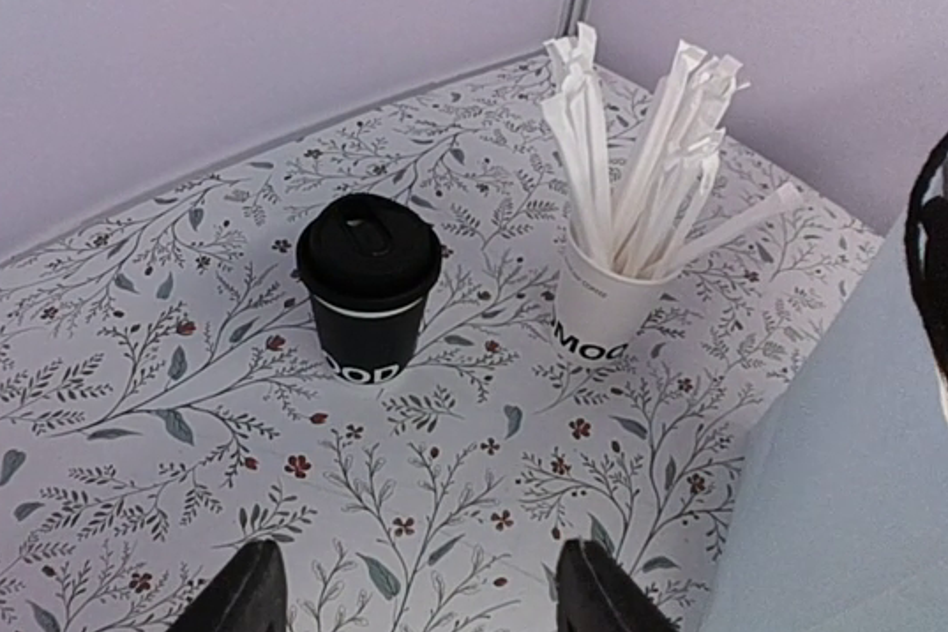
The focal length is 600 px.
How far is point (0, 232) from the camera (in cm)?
47.5
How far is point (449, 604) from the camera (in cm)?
31.4
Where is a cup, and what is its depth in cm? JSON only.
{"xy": [368, 256], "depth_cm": 34.7}
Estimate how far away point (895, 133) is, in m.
0.602
